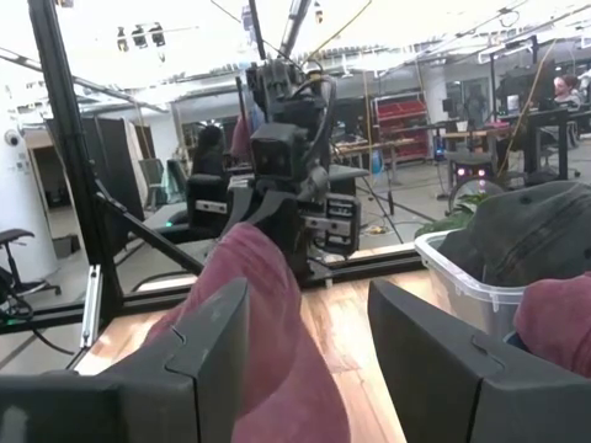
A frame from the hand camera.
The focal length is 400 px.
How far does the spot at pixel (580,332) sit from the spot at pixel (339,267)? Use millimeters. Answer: 585 mm
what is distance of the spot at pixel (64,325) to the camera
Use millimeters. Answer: 736 mm
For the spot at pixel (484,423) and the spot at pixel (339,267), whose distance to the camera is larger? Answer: the spot at pixel (339,267)
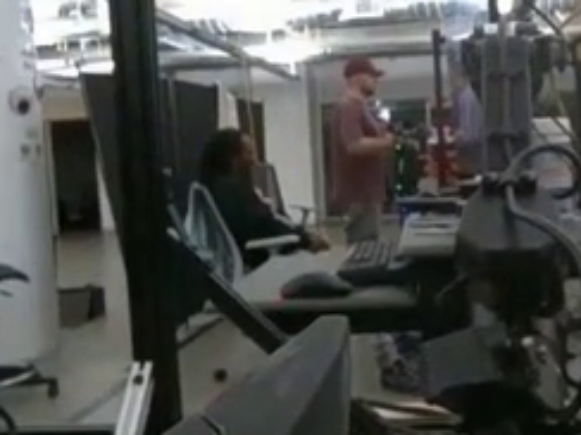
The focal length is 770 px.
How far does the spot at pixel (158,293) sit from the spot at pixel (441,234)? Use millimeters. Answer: 695 mm
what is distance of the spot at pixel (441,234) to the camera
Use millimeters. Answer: 1352 mm
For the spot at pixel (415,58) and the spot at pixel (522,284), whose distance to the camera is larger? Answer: the spot at pixel (415,58)
